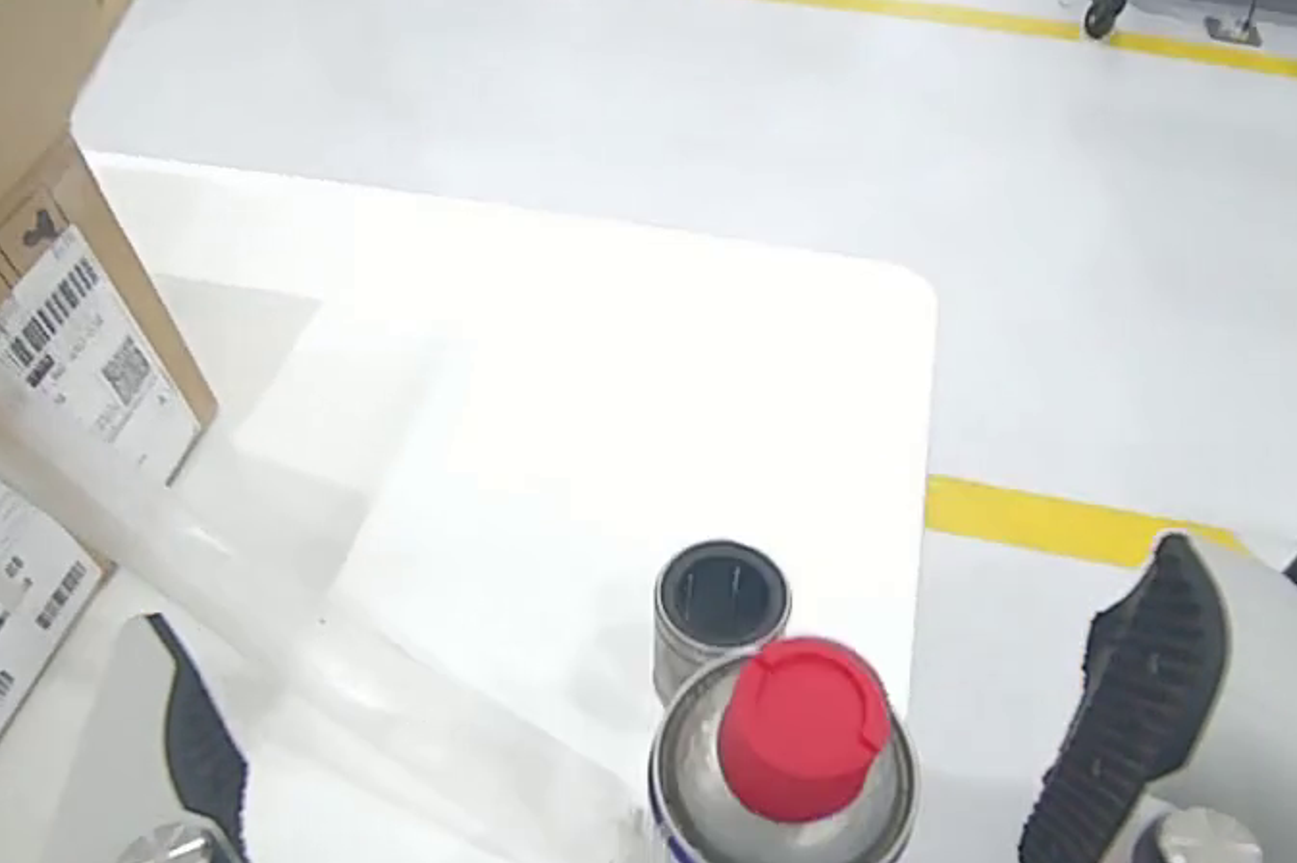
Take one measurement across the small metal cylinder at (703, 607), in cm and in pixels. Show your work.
Actual span ~ 5.4 cm
Edges: (654, 639), (775, 563)
Span in pixels = sqrt((775 - 654)**2 + (639 - 563)**2) = 143 px
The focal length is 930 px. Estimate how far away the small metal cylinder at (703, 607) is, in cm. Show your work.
Distance = focal length * actual span / span in pixels = 930 * 5.4 / 143 = 35.1 cm
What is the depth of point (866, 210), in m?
1.602
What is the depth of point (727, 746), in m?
0.197
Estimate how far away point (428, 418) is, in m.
0.481
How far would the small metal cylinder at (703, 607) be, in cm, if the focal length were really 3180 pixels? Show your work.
Distance = focal length * actual span / span in pixels = 3180 * 5.4 / 143 = 120.1 cm
